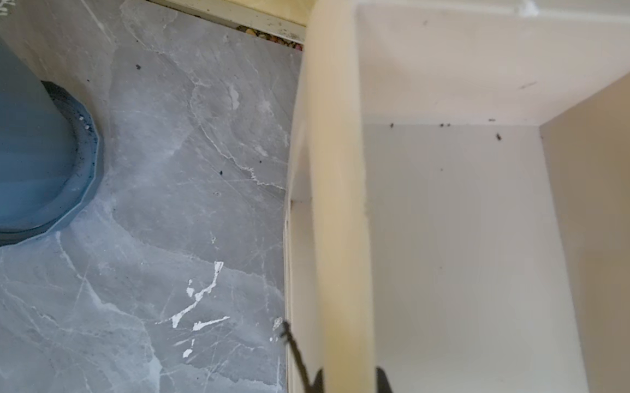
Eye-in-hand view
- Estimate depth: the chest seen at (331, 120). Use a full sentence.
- The photo places the chest seen at (331, 120) at a depth of 7.6 centimeters.
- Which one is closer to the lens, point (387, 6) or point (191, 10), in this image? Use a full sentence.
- Between point (387, 6) and point (191, 10), the one that comes first in depth is point (387, 6).
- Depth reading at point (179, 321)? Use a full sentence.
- Looking through the camera, point (179, 321) is about 32.1 centimeters away.
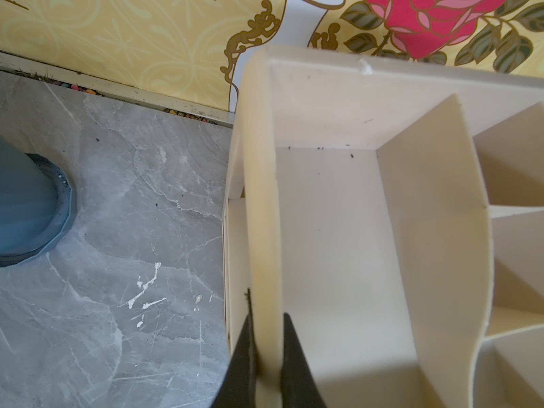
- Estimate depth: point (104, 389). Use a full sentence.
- The photo places point (104, 389) at a depth of 26.7 centimeters.
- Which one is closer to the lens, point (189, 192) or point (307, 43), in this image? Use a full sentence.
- Between point (189, 192) and point (307, 43), the one that comes first in depth is point (307, 43).
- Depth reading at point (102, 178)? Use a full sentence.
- Looking through the camera, point (102, 178) is about 31.1 centimeters away.
